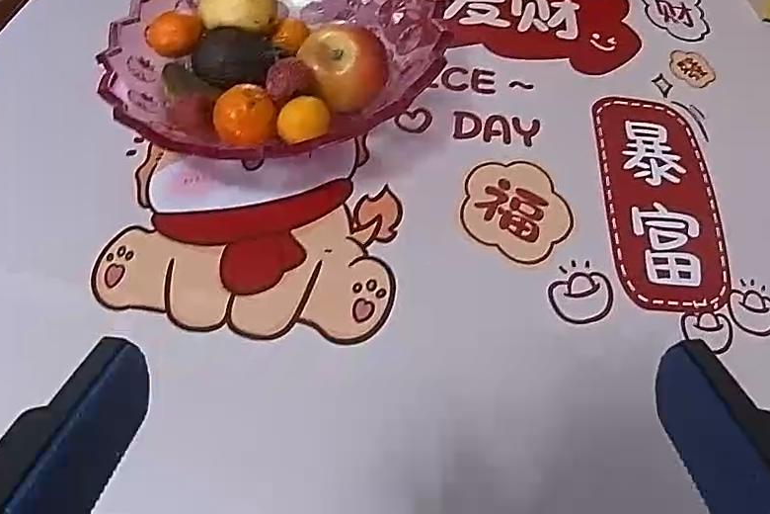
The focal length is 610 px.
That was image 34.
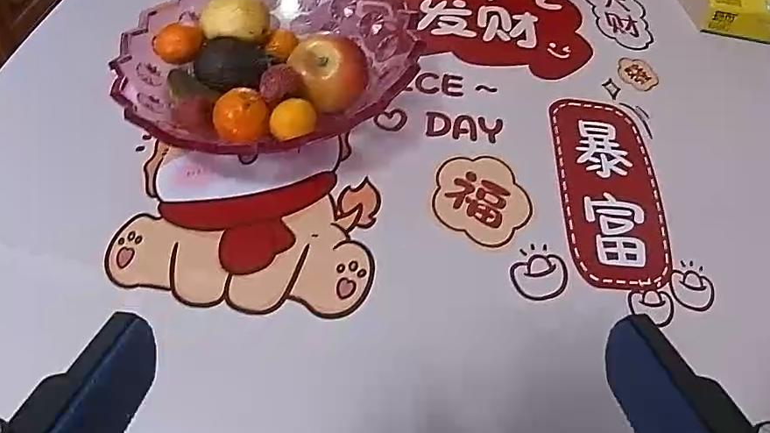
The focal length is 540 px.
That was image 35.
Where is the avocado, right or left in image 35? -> left
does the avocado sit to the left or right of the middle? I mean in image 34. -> left
